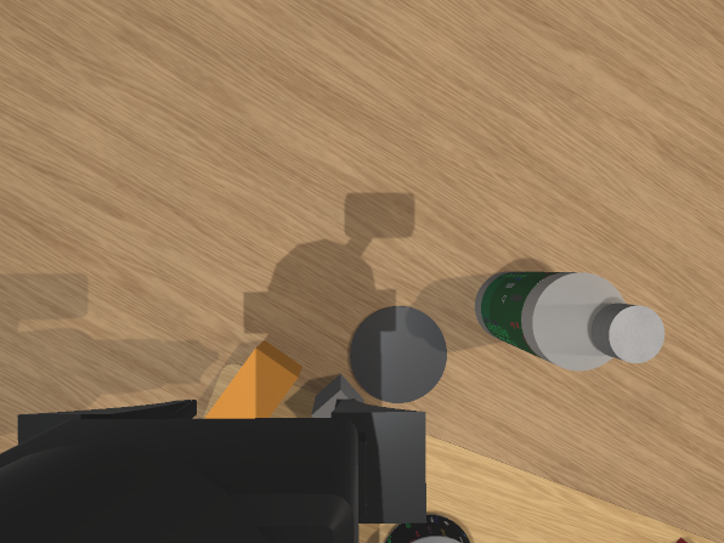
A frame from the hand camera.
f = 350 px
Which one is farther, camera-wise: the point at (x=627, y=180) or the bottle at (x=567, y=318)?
Depth comparison of the point at (x=627, y=180) and the bottle at (x=567, y=318): the farther is the point at (x=627, y=180).

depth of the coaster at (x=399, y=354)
Looking through the camera, the coaster at (x=399, y=354) is about 31.4 cm away.

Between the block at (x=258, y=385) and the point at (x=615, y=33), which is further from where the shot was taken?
Out of the point at (x=615, y=33) and the block at (x=258, y=385), the one further from the camera is the point at (x=615, y=33).

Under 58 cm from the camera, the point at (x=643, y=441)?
yes

